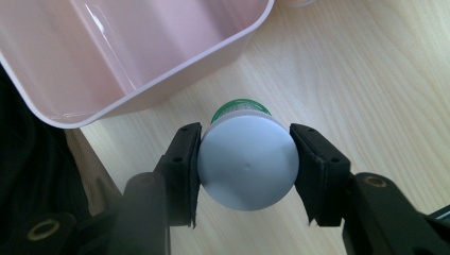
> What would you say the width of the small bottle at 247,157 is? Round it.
4 centimeters
